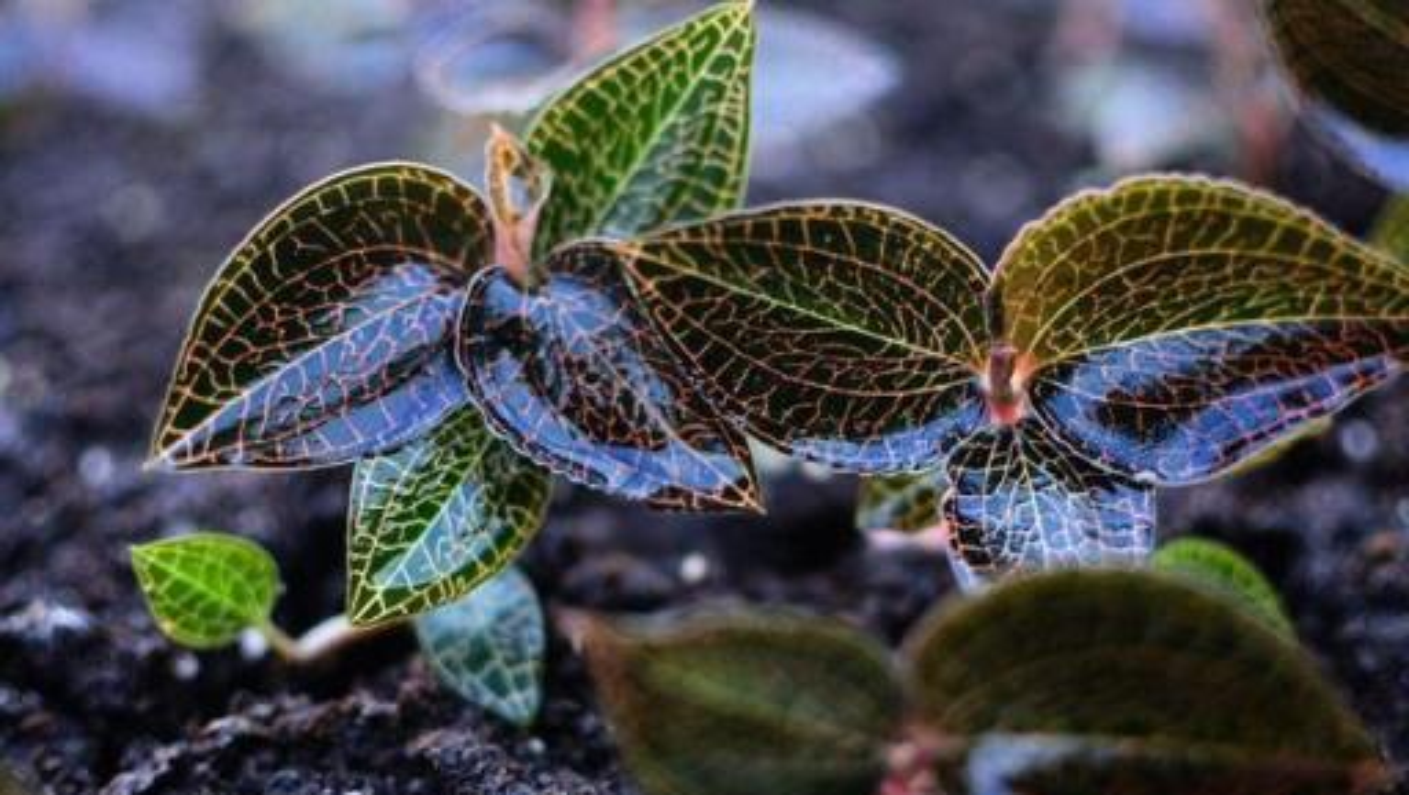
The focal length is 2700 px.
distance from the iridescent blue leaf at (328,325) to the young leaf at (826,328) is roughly 5.2 centimetres
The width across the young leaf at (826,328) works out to 2.6 centimetres.
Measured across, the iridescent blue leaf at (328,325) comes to 2.7 centimetres.
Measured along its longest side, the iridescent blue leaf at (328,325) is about 4.3 centimetres.
